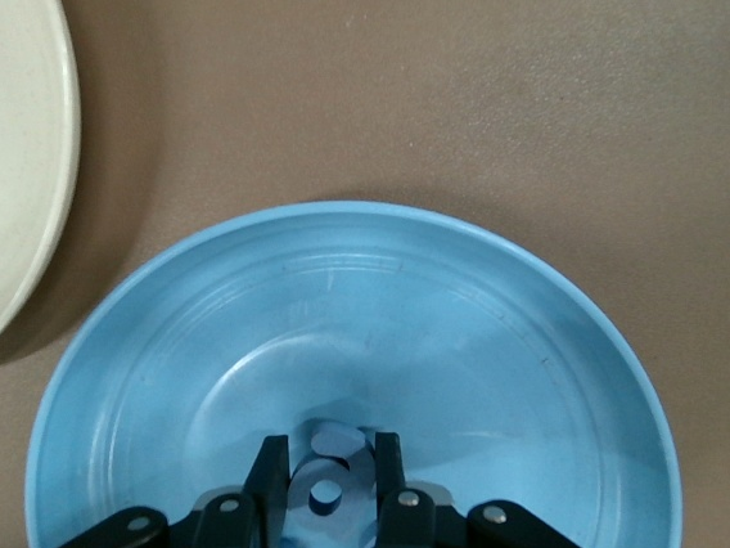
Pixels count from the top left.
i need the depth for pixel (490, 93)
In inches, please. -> 6.2
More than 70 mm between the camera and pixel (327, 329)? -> yes
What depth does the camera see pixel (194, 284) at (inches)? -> 5.9
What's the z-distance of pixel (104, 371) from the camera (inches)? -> 6.0
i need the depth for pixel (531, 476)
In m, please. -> 0.166
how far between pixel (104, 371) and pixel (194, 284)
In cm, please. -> 3.9
